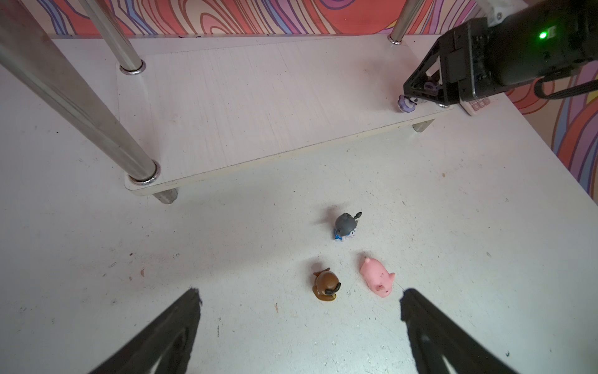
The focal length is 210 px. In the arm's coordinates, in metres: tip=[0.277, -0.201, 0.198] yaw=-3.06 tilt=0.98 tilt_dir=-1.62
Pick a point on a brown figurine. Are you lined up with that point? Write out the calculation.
Brown figurine: at (327, 285)
Where the gripper would land if it went straight down: (270, 303)
Error right in the picture: about 0.060 m
Error up in the picture: about 0.017 m
Picture right, in the arm's axes = (cos(yaw), sin(yaw)) = (cos(-3.06), sin(-3.06)) = (-0.997, -0.082)
Picture up, in the arm's axes = (-sin(yaw), cos(yaw)) = (0.082, -0.997)
Move = error right * picture right + error up * picture up = 0.060 * (-0.997, -0.082) + 0.017 * (0.082, -0.997) = (-0.058, -0.022) m
Goal = tip + move = (0.277, -0.201) + (-0.058, -0.022) = (0.219, -0.223) m
Distance to move = sqrt((-0.058)^2 + (-0.022)^2) = 0.062 m
Lined up (within 0.02 m)? 0.062 >= 0.02, so no
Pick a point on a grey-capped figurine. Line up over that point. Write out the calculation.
Grey-capped figurine: at (345, 225)
Where the gripper would land if it went straight down: (270, 303)
Error right in the picture: about 0.088 m
Error up in the picture: about 0.084 m
Picture right, in the arm's axes = (cos(yaw), sin(yaw)) = (cos(-3.06), sin(-3.06)) = (-0.997, -0.082)
Picture up, in the arm's axes = (-sin(yaw), cos(yaw)) = (0.082, -0.997)
Move = error right * picture right + error up * picture up = 0.088 * (-0.997, -0.082) + 0.084 * (0.082, -0.997) = (-0.081, -0.091) m
Goal = tip + move = (0.277, -0.201) + (-0.081, -0.091) = (0.196, -0.292) m
Distance to move = sqrt((-0.081)^2 + (-0.091)^2) = 0.122 m
Lined up to begin with (within 0.02 m)? 0.122 >= 0.02, so no
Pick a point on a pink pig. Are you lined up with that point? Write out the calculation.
Pink pig: at (378, 279)
Where the gripper would land if it went straight down: (270, 303)
Error right in the picture: about 0.133 m
Error up in the picture: about 0.025 m
Picture right, in the arm's axes = (cos(yaw), sin(yaw)) = (cos(-3.06), sin(-3.06)) = (-0.997, -0.082)
Picture up, in the arm's axes = (-sin(yaw), cos(yaw)) = (0.082, -0.997)
Move = error right * picture right + error up * picture up = 0.133 * (-0.997, -0.082) + 0.025 * (0.082, -0.997) = (-0.131, -0.036) m
Goal = tip + move = (0.277, -0.201) + (-0.131, -0.036) = (0.146, -0.237) m
Distance to move = sqrt((-0.131)^2 + (-0.036)^2) = 0.136 m
Lined up (within 0.02 m)? 0.136 >= 0.02, so no
